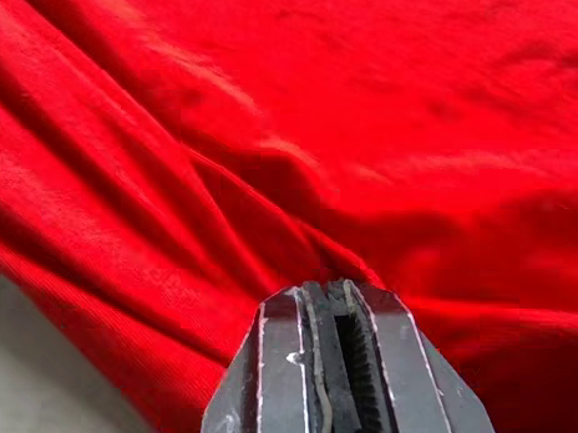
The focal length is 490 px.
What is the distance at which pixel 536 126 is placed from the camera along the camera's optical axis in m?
0.11

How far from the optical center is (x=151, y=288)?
10.2 cm

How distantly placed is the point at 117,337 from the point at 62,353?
0.050ft

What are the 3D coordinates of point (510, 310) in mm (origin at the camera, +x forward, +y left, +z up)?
(92, -42, -18)

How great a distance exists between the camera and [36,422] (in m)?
0.10

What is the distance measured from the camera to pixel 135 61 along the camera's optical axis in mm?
123

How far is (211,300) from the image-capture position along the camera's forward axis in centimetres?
10.4

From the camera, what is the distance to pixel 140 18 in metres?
0.13

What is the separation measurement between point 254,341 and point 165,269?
0.132ft

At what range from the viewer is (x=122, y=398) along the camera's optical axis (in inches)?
4.03

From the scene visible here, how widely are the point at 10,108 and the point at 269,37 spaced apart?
0.07m

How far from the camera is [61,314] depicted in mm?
102

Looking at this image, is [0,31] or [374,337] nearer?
[374,337]

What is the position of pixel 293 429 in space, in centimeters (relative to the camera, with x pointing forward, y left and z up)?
(5.8, -0.1, -2.6)

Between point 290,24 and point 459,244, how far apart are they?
0.231ft

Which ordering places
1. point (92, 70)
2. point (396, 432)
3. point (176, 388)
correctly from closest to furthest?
point (396, 432)
point (176, 388)
point (92, 70)

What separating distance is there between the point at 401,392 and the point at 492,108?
0.260ft

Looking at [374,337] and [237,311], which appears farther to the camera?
[237,311]

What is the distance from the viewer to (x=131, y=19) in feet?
0.42

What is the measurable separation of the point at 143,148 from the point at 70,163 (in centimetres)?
1.7

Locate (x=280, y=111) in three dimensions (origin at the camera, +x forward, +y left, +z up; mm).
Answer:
(120, 2, 25)

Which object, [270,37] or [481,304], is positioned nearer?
[481,304]

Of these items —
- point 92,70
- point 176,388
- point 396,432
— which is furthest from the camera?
point 92,70
